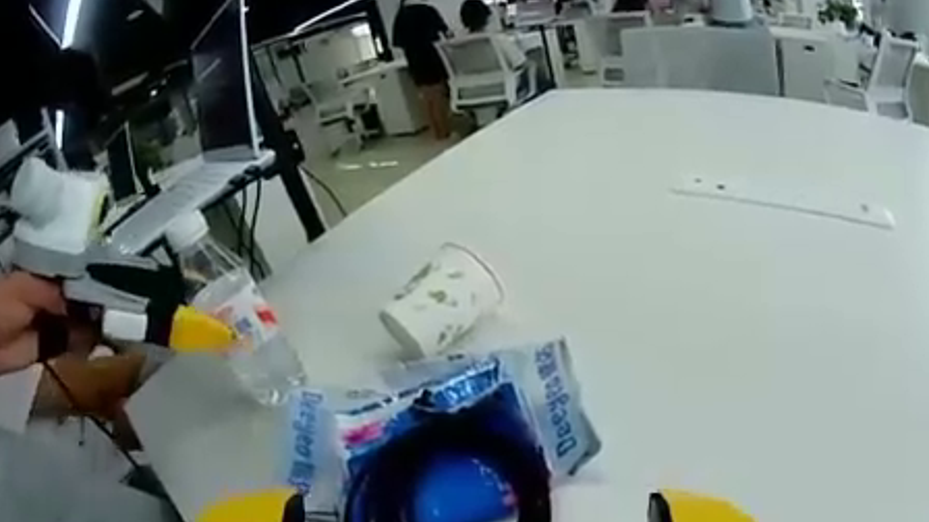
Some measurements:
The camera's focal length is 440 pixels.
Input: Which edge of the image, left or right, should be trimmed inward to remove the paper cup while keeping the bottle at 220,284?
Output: Right.
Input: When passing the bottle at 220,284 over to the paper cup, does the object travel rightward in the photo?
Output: Yes.
